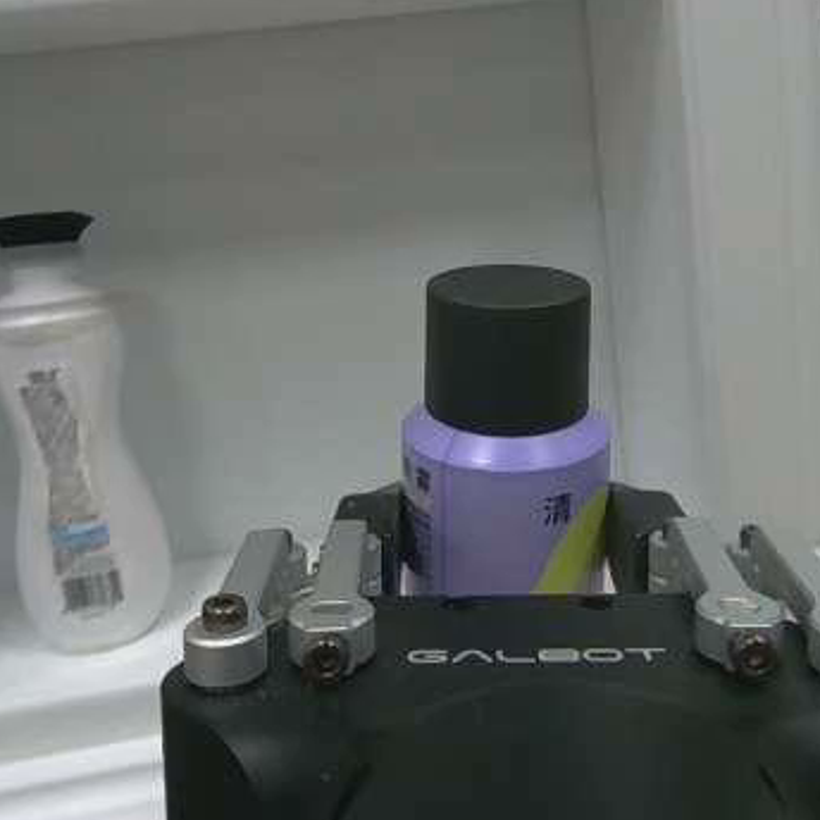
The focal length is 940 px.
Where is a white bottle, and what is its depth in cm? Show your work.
Position in the image: (96, 558)
Opposite edges: (44, 216), (105, 646)
Apparent span = √((105 - 44)² + (646 - 216)²) = 434 px
True span ≈ 14.1 cm
Distance from the camera = focal length × true span / apparent span = 940 × 14.1 / 434 = 30.5 cm
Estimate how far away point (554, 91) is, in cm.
37.4
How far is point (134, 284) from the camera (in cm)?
35.6
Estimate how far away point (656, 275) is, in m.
0.31
